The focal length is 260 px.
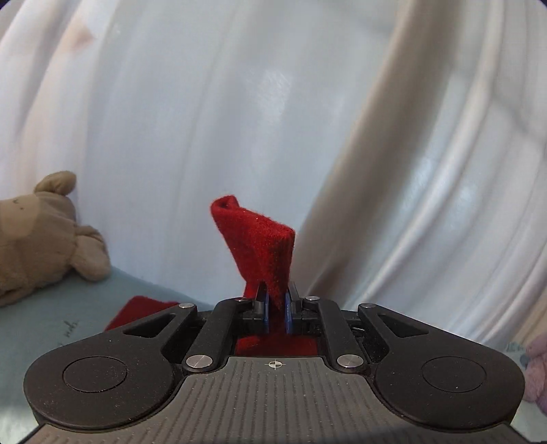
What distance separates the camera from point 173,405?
0.043 metres

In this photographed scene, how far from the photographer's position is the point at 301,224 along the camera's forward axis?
359 mm

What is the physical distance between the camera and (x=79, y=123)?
324 mm

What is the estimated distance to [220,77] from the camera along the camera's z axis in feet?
0.950

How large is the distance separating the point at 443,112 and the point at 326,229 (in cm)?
25.7

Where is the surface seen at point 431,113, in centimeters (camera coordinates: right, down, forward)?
(23.0, -16.2, 29.5)

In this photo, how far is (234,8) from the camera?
252mm

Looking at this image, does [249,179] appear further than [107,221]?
No

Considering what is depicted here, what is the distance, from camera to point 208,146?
1.071 feet

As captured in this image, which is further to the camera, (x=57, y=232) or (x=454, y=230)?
(x=454, y=230)

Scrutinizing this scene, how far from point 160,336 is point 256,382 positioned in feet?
0.113

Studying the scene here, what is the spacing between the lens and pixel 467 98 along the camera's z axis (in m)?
0.279

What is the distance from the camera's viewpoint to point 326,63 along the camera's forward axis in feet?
0.900

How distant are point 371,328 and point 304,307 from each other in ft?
0.114

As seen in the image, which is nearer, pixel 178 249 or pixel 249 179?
pixel 249 179

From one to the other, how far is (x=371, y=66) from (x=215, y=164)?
246 millimetres

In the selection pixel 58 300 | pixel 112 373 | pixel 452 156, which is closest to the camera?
pixel 112 373

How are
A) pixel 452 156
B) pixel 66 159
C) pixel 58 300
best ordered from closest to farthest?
pixel 58 300
pixel 452 156
pixel 66 159

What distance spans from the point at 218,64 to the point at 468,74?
38.3 centimetres

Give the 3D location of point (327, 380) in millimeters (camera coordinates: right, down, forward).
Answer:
(13, 37, 53)

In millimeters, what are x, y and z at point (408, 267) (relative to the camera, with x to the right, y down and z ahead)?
(231, 72, 392)

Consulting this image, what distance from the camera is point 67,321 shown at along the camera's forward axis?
232mm

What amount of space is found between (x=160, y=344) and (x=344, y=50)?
0.349 m
